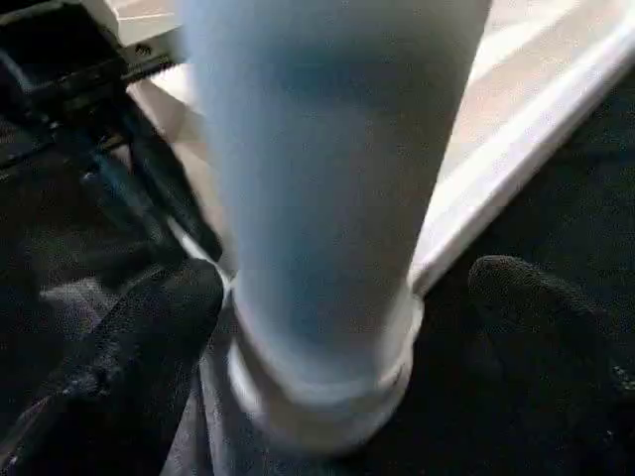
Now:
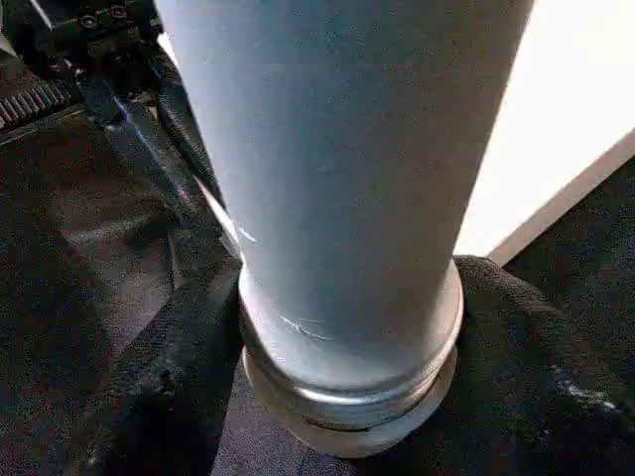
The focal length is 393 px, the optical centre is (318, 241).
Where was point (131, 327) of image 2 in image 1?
hidden
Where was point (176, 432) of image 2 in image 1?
on the gripper
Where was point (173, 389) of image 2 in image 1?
on the gripper
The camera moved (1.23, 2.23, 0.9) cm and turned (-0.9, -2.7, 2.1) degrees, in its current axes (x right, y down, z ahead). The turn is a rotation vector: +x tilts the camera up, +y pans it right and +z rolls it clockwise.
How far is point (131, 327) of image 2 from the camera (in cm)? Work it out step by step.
Match in image 1: hidden, so can't triangulate
Depth by eye ≈ 14.1 cm
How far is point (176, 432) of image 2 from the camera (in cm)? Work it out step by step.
Match in image 1: it moves with the camera, so can't triangulate
Depth by eye ≈ 6.5 cm
